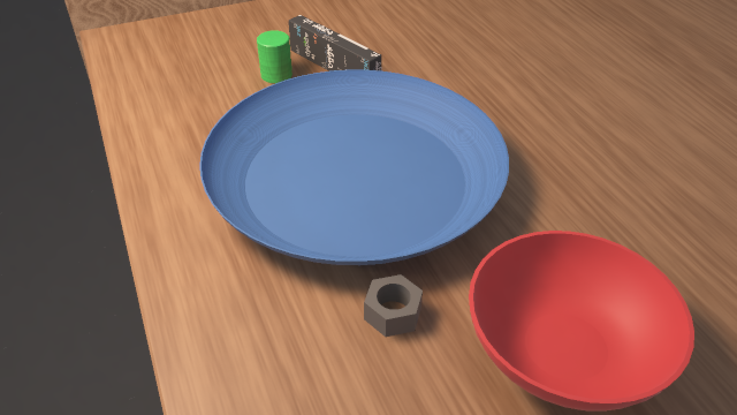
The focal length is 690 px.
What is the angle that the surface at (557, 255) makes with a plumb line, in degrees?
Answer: 28 degrees
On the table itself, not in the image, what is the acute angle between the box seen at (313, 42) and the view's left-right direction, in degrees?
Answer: 44 degrees
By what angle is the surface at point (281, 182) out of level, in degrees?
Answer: 0 degrees
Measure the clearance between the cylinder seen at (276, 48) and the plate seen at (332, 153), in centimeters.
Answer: 5.0 centimetres
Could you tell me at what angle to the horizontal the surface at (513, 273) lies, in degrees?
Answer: 54 degrees
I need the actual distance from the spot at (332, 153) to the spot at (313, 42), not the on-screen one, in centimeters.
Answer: 17.4 centimetres
